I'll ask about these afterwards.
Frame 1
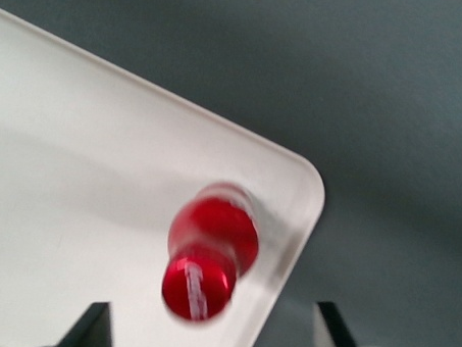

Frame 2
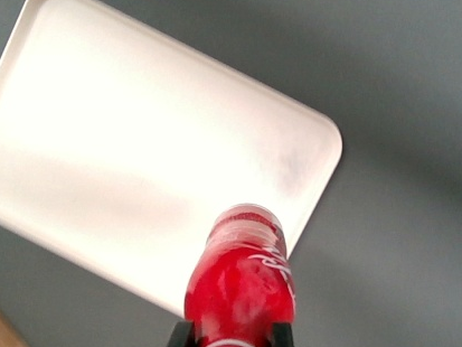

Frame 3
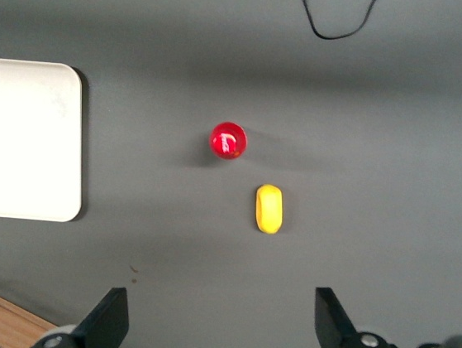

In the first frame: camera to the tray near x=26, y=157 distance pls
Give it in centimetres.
32.8

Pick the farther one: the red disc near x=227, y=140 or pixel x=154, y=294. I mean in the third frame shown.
pixel x=154, y=294

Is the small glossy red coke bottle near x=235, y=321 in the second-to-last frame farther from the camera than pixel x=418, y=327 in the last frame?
No

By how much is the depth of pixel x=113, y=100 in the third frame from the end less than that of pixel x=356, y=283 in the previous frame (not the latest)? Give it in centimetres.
15.3

